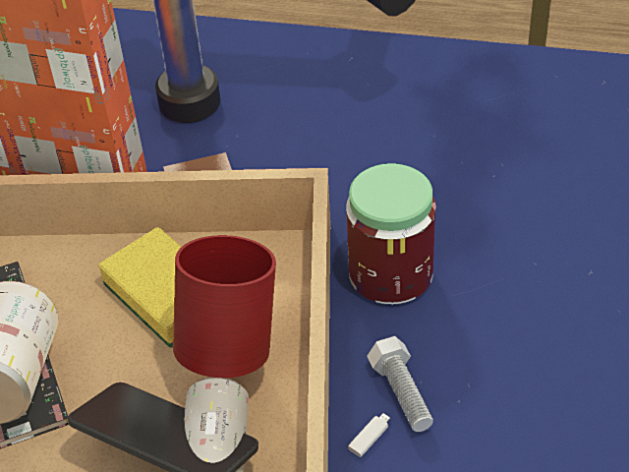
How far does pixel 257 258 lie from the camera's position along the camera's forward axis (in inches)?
39.33

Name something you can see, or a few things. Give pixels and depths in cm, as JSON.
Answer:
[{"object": "bolt", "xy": [400, 380], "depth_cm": 100.2}, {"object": "mug", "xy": [223, 313], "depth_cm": 94.2}]

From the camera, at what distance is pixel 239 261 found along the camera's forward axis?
1.011 metres

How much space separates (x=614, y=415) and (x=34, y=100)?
605 mm

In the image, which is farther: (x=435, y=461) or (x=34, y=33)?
(x=34, y=33)

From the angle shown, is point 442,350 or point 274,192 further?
point 274,192

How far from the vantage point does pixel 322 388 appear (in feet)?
3.073

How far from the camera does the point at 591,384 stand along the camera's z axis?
1018 mm

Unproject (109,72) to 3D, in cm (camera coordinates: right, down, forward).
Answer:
(-19.1, -15.2, 107.8)

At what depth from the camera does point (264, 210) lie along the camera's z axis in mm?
1141

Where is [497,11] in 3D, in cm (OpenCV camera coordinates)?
(44.5, -54.5, 281.3)

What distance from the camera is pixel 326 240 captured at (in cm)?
105.5

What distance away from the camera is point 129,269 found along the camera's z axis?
109.3 centimetres

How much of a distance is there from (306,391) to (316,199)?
0.602 ft

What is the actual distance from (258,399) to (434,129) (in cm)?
39.6

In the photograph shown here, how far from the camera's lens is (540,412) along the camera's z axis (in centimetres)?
100.0

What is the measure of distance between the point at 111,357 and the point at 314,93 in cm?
41.2
